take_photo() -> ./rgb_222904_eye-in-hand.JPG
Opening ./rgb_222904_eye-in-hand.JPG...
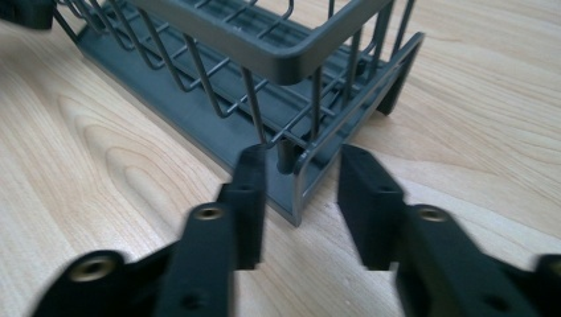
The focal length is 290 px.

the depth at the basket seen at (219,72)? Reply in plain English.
18.1 cm from the camera.
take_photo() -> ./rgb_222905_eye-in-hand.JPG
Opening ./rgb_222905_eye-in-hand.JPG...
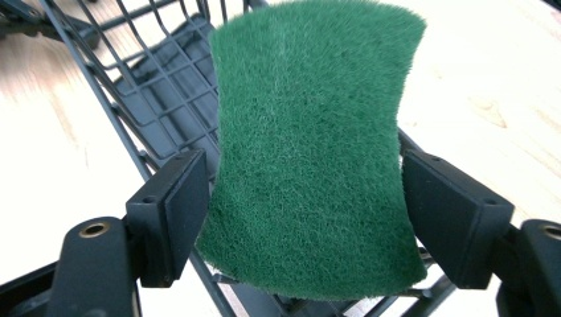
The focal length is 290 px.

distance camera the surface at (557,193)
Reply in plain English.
It's about 21.7 cm away.
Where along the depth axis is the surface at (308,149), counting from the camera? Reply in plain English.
Depth: 9.9 cm.
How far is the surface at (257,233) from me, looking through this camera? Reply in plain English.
It's roughly 9.8 cm from the lens.
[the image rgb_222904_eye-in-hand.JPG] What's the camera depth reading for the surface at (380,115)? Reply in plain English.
It's roughly 18.1 cm from the lens.
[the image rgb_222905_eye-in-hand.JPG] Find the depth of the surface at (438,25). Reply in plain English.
I'd say 29.0 cm.
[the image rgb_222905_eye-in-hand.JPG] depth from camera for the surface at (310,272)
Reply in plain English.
Close to 9.4 cm.
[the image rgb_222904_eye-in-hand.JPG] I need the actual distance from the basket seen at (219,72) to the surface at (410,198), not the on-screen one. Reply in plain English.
Approximately 13.5 cm.
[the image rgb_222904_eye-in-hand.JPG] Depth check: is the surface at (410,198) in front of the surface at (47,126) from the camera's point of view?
Yes
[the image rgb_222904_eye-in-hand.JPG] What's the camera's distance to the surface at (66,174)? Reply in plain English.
That's 17.4 cm.
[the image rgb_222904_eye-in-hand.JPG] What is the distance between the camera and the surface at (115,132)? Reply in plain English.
18.8 cm.
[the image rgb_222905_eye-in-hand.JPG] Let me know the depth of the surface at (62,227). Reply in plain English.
I'd estimate 18.8 cm.
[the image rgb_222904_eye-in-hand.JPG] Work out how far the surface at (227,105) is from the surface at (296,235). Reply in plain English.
About 8.5 cm apart.
